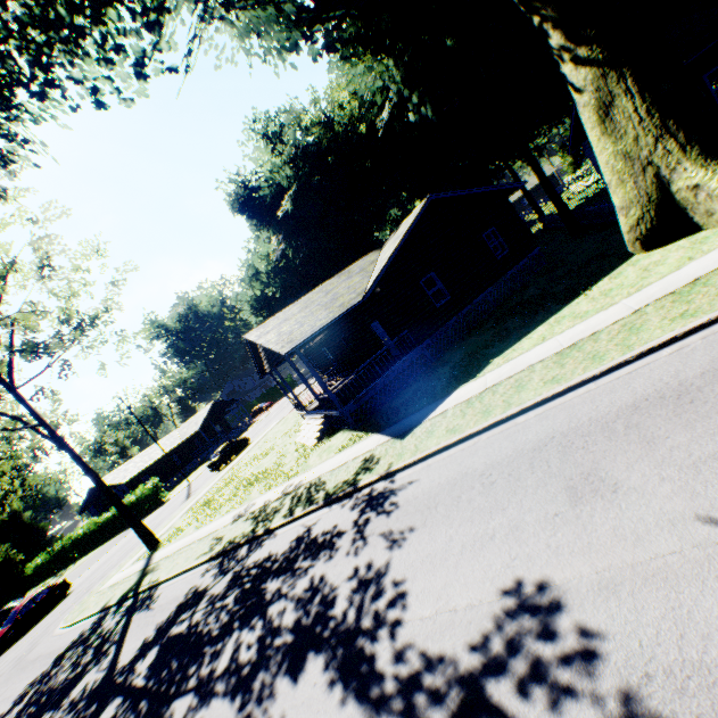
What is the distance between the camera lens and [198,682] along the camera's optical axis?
7064mm

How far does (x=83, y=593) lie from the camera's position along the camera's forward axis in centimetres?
2320

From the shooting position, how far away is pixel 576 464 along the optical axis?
5.76m

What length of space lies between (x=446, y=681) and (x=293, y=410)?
35.8m

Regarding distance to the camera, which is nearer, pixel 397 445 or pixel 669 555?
pixel 669 555

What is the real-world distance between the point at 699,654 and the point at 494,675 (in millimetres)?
1854

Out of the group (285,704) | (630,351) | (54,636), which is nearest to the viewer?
(285,704)

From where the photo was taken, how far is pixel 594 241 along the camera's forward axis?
18.4 metres

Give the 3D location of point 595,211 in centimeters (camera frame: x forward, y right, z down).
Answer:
(2084, 1348, -842)

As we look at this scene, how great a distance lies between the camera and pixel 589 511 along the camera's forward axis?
15.9ft

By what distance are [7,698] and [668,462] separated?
2322 centimetres

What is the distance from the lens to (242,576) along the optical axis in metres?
10.1

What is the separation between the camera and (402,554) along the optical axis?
6.54 m

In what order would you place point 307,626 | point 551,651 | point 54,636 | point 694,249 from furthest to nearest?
point 54,636
point 694,249
point 307,626
point 551,651

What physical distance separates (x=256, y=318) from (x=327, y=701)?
36713 mm

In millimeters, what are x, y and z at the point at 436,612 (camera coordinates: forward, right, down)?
(4995, 1061, 3496)

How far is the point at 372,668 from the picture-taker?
4.86m

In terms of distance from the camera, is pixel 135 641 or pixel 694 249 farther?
pixel 135 641

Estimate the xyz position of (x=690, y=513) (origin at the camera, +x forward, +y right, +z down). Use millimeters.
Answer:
(4027, 3659, 1715)

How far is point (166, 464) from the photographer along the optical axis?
52288 mm

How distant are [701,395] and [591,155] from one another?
87.9ft

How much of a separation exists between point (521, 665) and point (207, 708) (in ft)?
18.8
